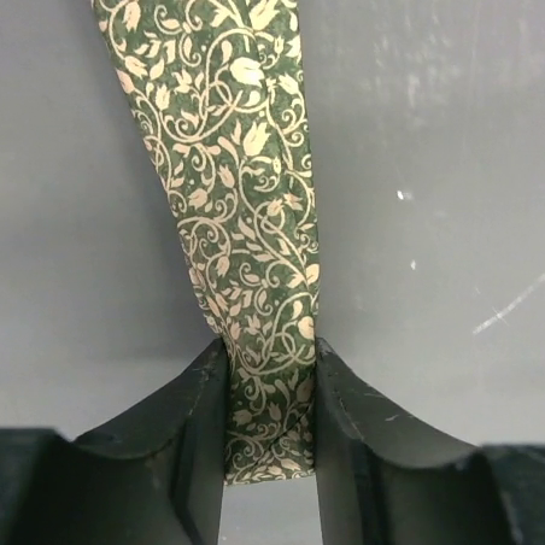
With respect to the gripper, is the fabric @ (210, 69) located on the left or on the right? Should be left.
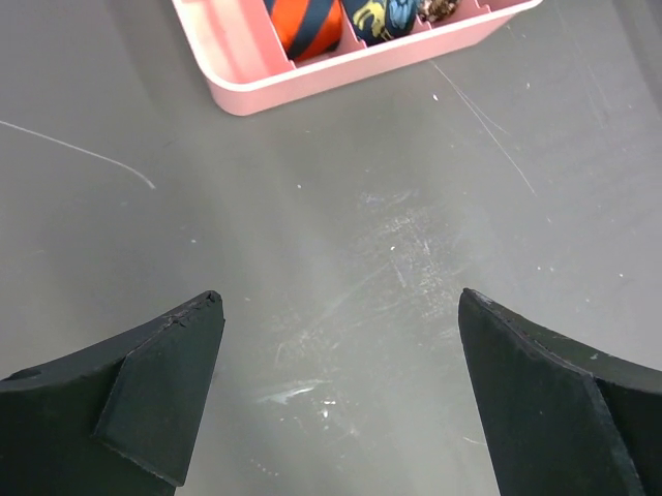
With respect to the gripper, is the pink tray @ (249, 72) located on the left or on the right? Should be left.
